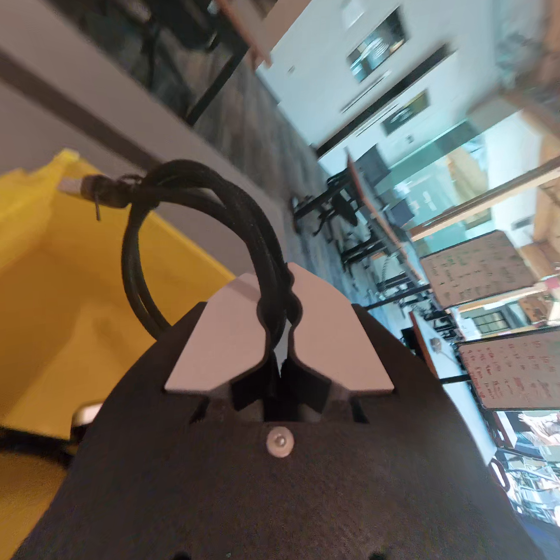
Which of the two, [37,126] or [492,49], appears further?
[492,49]

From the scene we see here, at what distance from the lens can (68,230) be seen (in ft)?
0.63

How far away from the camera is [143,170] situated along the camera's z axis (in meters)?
0.33

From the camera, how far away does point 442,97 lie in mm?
4000

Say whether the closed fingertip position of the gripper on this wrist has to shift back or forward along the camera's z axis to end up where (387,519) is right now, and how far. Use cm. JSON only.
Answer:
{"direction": "back", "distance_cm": 10.5}

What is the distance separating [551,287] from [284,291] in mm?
7053

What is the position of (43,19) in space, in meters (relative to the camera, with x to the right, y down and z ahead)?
(-0.310, -0.341, 0.308)

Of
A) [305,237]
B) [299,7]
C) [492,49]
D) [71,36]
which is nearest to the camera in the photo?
[71,36]

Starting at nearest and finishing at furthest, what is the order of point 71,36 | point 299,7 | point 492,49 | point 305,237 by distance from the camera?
1. point 71,36
2. point 305,237
3. point 299,7
4. point 492,49

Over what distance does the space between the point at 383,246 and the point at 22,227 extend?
325.9cm

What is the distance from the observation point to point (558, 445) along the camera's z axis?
128.37 inches

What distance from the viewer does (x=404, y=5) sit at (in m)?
3.13

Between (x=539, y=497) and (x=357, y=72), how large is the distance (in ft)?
24.34

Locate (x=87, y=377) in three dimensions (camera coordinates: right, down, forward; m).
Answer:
(-0.159, 0.080, 0.194)

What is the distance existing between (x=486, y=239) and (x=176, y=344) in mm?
1275

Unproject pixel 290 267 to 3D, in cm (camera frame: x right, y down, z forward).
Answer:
(0.5, -0.6, 11.9)

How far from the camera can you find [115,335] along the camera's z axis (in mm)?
221

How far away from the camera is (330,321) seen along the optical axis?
0.284 feet

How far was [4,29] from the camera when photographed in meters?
0.26

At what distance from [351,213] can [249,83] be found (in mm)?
2419

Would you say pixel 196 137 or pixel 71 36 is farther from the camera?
pixel 196 137

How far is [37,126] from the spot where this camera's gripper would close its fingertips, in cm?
31.6

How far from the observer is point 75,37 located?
33.7 cm

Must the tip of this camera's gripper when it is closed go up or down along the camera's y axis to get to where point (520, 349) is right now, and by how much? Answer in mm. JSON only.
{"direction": "down", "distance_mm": 251}

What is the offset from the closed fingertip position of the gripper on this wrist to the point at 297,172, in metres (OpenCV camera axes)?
(0.253, -1.500, 3.161)

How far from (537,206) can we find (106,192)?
7123 millimetres

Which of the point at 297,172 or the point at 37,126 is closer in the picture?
the point at 37,126
